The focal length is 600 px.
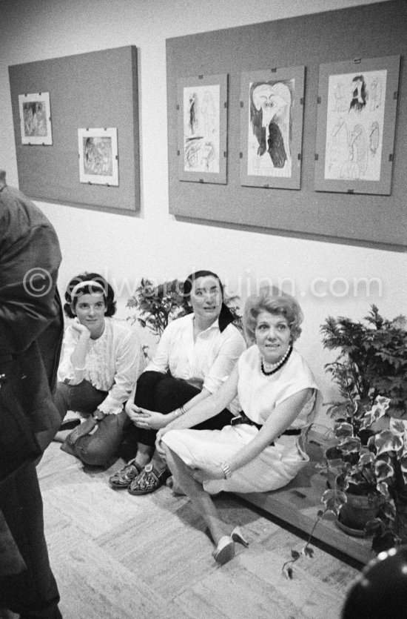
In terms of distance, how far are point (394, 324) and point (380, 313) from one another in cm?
36

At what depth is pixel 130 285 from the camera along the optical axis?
15.3 feet

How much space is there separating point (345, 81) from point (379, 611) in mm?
2830

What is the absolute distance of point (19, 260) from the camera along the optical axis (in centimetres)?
167

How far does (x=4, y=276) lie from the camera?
64.9 inches

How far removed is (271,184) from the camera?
11.1 ft

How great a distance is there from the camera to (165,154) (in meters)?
4.06

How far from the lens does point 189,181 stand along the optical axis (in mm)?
3871

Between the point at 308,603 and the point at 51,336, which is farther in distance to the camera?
the point at 308,603

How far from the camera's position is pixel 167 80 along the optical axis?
3.85 m

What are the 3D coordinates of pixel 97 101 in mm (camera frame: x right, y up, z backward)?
(-790, 1541, -4434)

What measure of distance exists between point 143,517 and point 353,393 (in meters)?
1.17

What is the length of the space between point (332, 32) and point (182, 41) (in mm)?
1087

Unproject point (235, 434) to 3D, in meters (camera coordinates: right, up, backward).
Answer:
(0.15, -0.58, -2.80)

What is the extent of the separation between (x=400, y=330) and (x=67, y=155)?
3288 mm

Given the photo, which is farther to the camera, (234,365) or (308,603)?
(234,365)

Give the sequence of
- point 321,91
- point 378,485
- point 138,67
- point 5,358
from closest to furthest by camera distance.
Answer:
point 5,358 < point 378,485 < point 321,91 < point 138,67

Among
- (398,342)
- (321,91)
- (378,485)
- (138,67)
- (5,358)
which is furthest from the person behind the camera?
(138,67)

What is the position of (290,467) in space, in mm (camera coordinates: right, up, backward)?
(398, -722, -2730)

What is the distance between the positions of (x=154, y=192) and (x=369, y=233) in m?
1.74

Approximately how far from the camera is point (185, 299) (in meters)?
3.46

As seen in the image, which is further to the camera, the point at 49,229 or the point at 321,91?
the point at 321,91

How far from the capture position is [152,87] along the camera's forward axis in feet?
13.2
